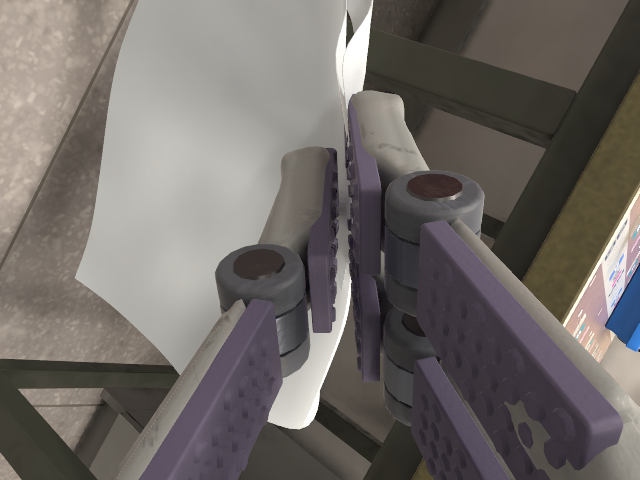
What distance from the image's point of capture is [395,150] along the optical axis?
0.102m

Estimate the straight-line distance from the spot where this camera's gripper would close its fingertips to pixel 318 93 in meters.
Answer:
0.039

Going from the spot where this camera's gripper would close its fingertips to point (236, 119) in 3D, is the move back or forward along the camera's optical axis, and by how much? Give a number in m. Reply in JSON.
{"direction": "forward", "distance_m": 0.037}

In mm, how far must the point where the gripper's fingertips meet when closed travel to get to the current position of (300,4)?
60

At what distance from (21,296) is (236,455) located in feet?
3.171

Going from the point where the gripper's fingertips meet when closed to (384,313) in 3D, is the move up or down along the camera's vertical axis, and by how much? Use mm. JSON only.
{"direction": "down", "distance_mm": 21}

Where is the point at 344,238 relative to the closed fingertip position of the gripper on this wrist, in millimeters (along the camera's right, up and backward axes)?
(1, -6, -16)

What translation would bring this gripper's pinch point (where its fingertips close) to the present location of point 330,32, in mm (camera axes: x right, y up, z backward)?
(-3, 45, -13)

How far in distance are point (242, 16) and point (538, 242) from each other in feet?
1.086

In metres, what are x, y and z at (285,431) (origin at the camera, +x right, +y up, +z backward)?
(-0.087, -0.484, -1.450)

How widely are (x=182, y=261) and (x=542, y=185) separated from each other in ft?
1.049

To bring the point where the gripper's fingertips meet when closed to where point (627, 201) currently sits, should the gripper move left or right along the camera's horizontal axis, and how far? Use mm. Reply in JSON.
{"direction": "right", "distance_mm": 193}

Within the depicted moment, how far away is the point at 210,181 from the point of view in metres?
0.185

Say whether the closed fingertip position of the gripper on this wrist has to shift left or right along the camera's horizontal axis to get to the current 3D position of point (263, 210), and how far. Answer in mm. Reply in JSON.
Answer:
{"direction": "left", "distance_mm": 22}

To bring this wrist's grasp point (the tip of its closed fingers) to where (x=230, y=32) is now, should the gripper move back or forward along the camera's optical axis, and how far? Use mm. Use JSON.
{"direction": "forward", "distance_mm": 33}

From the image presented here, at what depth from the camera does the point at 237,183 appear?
0.178m

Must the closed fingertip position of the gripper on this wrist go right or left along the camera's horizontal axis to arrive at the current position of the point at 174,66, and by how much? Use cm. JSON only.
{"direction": "left", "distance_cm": 4.9}

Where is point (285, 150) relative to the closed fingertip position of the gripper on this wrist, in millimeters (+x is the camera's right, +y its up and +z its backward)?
(-15, 19, -32)

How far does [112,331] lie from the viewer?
111.5cm

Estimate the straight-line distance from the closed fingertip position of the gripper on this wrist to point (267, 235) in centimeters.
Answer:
2.8
